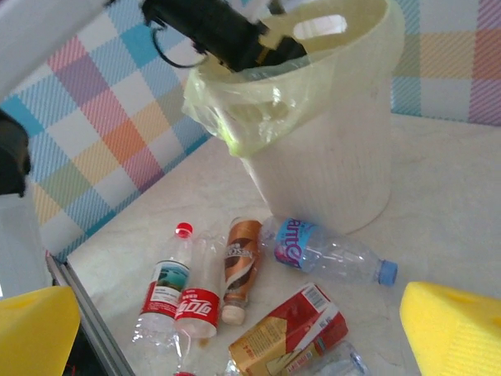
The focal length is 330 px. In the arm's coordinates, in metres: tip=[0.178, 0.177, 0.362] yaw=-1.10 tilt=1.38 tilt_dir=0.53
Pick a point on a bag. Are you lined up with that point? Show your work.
Bag: at (245, 103)
Where the gripper would land, going straight down: below the picture
Offset right in the picture ≈ -0.012 m
Offset up in the picture ≈ 0.288 m
Picture right, in the arm's axes = (cos(yaw), sin(yaw)) = (cos(-1.10), sin(-1.10)) = (0.454, -0.891)
Picture up, in the arm's axes = (-sin(yaw), cos(yaw)) = (0.891, 0.454)
Move = offset right × picture right + offset up × picture up = -0.012 × (0.454, -0.891) + 0.288 × (0.891, 0.454) = (0.251, 0.141) m
Target = tip + move = (0.178, 0.177) + (0.251, 0.141) = (0.429, 0.318) m
Distance to move = √(0.251² + 0.141²) = 0.288 m
Lined up (within 0.02 m)? 0.288 ≥ 0.02, so no
